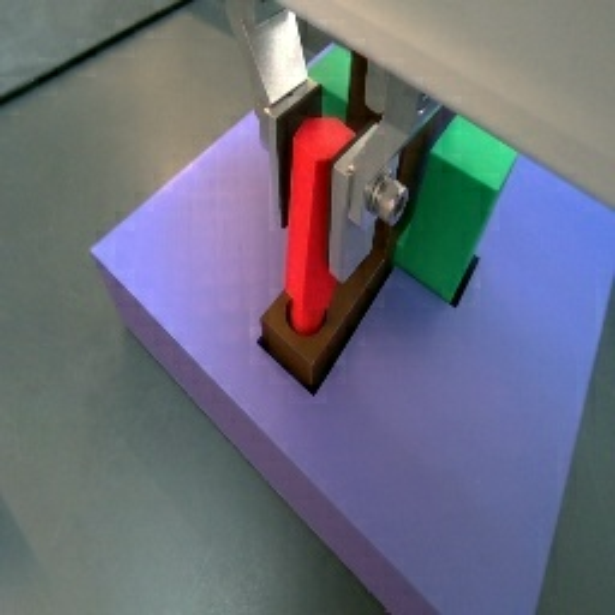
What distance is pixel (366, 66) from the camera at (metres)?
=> 0.144 m
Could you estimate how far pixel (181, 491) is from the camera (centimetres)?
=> 19.6 cm
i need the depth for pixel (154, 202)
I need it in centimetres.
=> 21.5 cm
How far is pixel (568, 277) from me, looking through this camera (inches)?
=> 7.9 in
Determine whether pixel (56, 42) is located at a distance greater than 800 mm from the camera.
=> no
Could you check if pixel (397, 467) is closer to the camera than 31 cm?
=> yes
